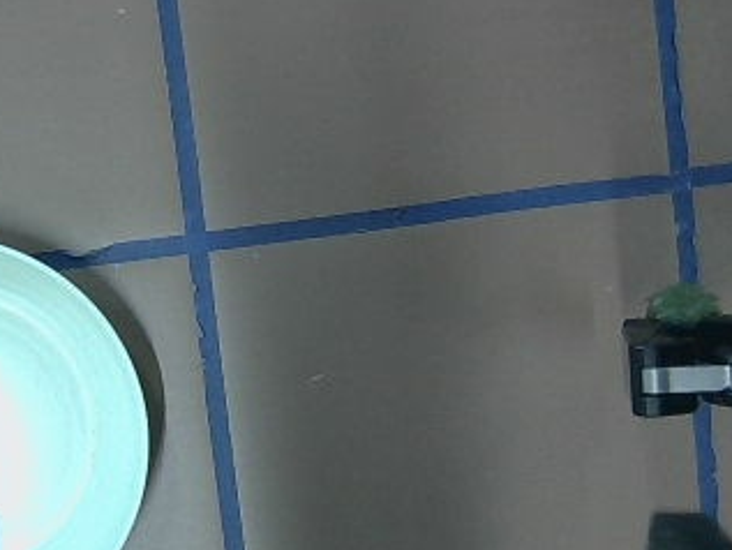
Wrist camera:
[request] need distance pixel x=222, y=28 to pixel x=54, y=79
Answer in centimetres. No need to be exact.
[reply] 8 centimetres
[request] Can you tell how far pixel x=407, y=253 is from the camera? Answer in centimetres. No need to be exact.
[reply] 53 centimetres
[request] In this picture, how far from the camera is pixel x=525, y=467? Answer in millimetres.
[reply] 547 millimetres
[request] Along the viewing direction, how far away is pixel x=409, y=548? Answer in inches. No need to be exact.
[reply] 21 inches
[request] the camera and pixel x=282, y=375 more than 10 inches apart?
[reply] yes
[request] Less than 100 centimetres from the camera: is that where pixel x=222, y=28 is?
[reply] yes
